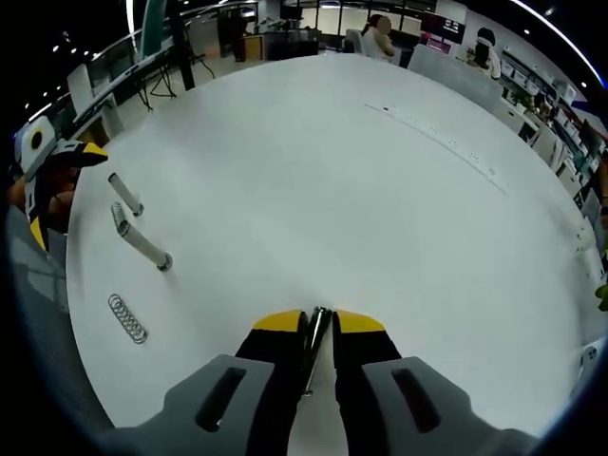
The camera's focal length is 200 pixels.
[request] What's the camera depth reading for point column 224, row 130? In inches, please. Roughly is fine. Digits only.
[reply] 10
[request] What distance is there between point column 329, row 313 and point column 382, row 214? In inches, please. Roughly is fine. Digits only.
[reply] 4
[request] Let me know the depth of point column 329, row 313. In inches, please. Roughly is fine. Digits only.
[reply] 5
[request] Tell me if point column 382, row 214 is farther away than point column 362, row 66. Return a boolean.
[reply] False
